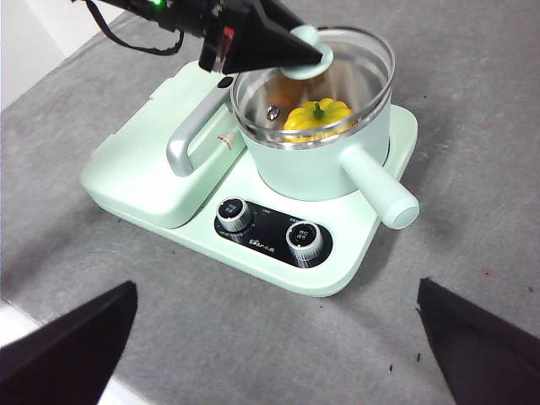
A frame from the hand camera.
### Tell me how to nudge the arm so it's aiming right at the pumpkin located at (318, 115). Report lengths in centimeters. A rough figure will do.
Right by 4 centimetres and up by 1 centimetre.

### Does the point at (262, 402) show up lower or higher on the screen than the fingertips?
In the image, the point at (262, 402) appears lower than the fingertips.

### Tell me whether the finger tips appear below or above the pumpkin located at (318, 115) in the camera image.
In the camera image, the finger tips are below the pumpkin located at (318, 115).

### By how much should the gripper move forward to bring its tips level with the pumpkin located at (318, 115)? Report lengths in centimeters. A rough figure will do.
~29 centimetres.

